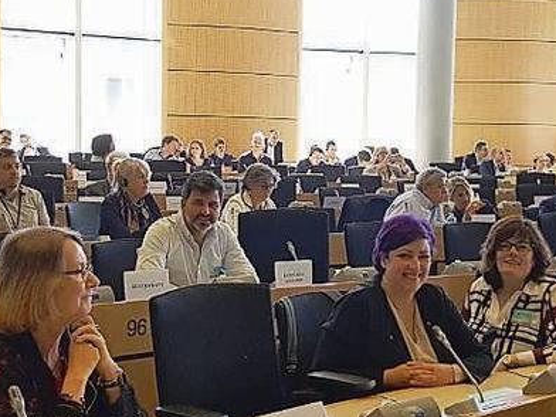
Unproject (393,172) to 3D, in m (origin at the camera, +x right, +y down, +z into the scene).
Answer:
(1.30, -0.41, 14.65)

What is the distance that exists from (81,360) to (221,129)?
55.1 ft

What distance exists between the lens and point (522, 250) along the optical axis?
15.8ft

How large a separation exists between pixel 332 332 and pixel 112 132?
15168 millimetres

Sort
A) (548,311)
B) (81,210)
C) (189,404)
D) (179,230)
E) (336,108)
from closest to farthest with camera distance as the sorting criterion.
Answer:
(189,404)
(548,311)
(179,230)
(81,210)
(336,108)

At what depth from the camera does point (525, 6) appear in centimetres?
2226

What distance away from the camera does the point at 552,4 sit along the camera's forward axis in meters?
22.4

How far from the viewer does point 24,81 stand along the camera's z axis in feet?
59.5

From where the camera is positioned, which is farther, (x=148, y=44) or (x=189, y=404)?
(x=148, y=44)

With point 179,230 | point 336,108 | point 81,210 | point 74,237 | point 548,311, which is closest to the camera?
point 74,237

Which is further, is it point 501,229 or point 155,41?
point 155,41

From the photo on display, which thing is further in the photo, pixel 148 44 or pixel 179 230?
pixel 148 44

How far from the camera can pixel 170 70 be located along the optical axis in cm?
1952

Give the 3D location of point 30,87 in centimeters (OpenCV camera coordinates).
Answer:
(-346, -169, 1822)

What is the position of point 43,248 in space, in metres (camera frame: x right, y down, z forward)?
(-0.54, 0.09, 3.01)

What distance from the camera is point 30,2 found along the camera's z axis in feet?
59.0

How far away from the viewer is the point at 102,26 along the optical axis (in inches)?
748

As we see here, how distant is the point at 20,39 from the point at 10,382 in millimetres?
15618

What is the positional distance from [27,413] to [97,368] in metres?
0.29

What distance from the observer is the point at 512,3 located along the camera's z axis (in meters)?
22.2

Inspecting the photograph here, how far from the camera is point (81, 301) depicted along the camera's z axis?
3.02 meters

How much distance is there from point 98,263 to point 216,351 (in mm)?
1985

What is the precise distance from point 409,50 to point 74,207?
14.6m
